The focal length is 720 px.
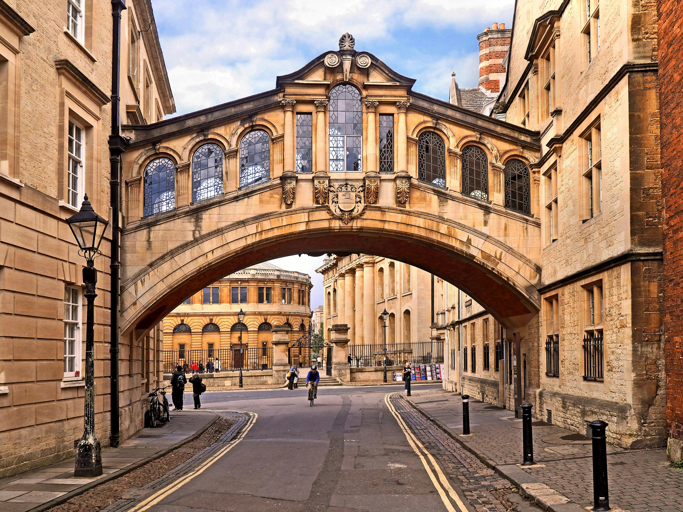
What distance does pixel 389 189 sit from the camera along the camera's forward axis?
19.3m

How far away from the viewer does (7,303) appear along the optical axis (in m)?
11.5

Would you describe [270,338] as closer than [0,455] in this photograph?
No

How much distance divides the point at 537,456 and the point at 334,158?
10.1m

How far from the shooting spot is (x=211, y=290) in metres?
77.3

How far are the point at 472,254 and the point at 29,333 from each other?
37.0 feet

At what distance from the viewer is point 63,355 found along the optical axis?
13.8m

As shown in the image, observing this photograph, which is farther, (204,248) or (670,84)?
(204,248)

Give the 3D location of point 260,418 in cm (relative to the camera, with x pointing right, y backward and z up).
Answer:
(-258, -2314, -520)

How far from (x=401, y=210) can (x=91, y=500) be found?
11479 millimetres

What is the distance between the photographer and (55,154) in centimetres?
1365

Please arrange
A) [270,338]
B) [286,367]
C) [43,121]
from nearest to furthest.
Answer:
[43,121] → [286,367] → [270,338]

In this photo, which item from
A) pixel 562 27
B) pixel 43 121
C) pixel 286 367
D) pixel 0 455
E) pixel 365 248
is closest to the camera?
pixel 0 455

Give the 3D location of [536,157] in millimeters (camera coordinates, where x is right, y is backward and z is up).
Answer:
(5320, -19736, 2693)

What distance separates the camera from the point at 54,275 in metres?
13.3

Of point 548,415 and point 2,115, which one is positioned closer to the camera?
point 2,115

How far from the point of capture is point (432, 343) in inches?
1935

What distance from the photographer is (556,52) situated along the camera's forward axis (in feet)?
57.5

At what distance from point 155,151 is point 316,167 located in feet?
13.8

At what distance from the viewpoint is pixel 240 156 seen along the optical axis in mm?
19281

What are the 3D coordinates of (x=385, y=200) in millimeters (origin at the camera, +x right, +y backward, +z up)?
(1183, -19250, 1484)

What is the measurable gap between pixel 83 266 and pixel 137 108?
7.06 metres

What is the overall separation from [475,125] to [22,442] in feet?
44.6
